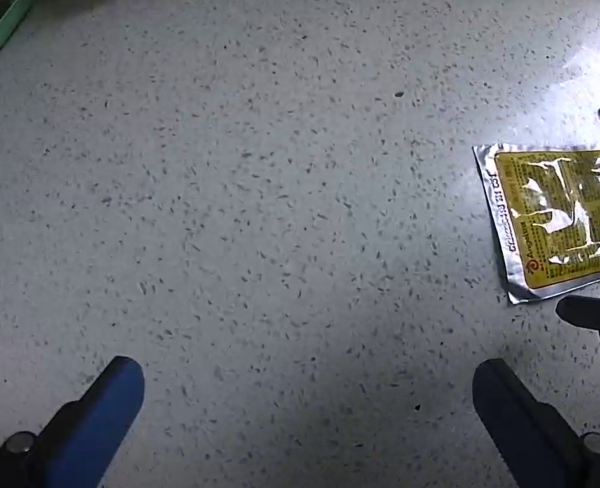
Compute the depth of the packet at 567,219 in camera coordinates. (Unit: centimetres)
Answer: It's about 14.6 centimetres away.
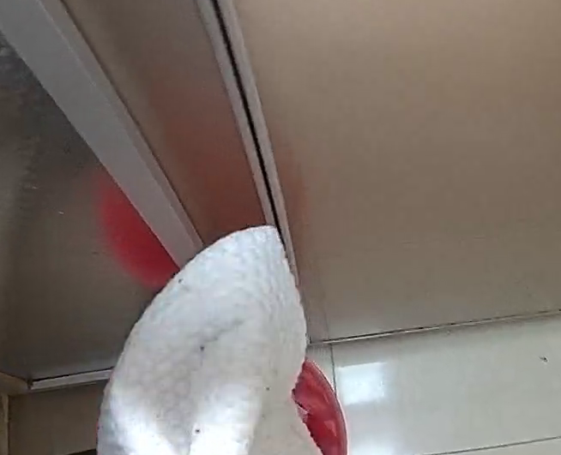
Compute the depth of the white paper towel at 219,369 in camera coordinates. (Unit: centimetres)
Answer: It's about 11.0 centimetres away.
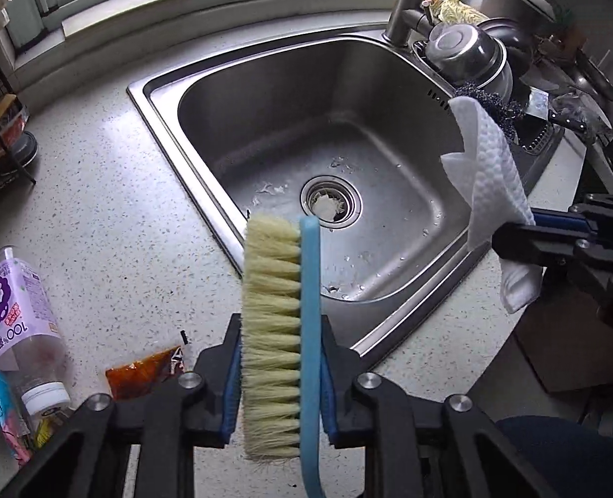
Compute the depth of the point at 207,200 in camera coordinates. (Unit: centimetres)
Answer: It's about 25.6 centimetres away.
